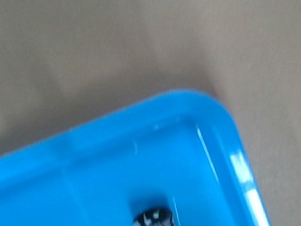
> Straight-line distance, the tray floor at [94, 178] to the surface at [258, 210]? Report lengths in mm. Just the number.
122
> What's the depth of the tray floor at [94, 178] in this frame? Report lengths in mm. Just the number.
227
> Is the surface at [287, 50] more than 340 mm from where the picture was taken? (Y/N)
N.
